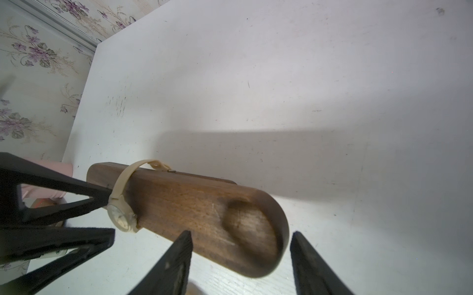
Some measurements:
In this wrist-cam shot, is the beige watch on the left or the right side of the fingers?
left
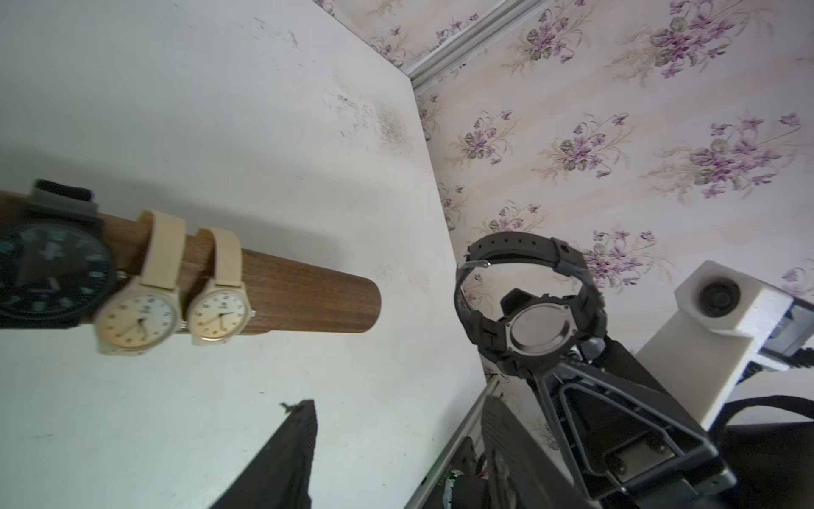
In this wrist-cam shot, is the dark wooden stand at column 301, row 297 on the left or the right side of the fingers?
left
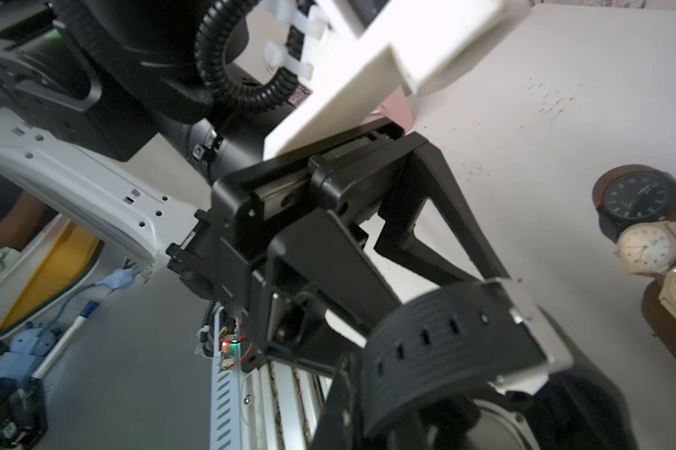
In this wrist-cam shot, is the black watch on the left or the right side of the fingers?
right
